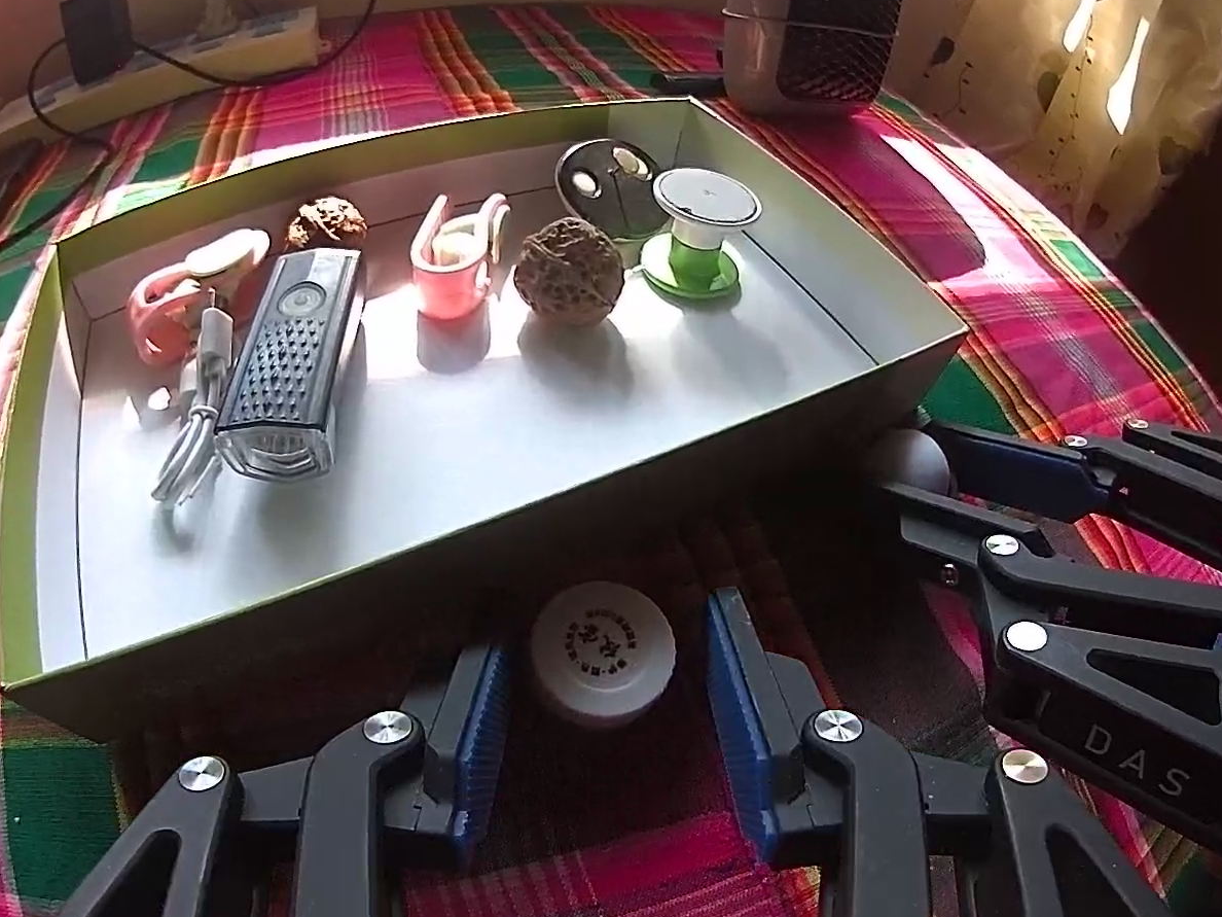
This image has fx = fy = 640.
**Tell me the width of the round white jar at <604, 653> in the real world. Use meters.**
0.026 meters or so.

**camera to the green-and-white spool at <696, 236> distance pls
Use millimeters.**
Estimated at 185 millimeters.

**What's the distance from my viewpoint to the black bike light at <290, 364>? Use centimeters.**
13.2 centimeters.

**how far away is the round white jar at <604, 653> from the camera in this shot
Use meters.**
I'd say 0.110 meters.

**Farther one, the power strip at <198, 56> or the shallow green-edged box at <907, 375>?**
It would be the power strip.

